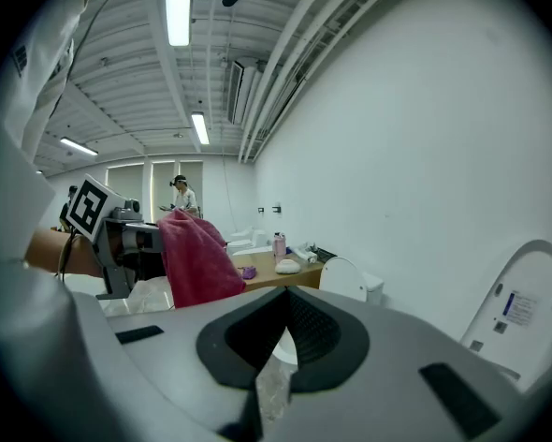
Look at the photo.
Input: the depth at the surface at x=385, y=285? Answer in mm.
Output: Approx. 658mm
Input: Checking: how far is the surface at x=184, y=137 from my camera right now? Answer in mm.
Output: Approx. 2821mm
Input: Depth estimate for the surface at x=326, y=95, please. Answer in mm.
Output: Approx. 1003mm
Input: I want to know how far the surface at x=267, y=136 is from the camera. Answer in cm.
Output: Approx. 262.4cm
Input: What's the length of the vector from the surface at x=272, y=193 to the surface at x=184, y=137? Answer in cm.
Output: Approx. 265.8cm
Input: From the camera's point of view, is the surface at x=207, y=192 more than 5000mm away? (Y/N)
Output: N
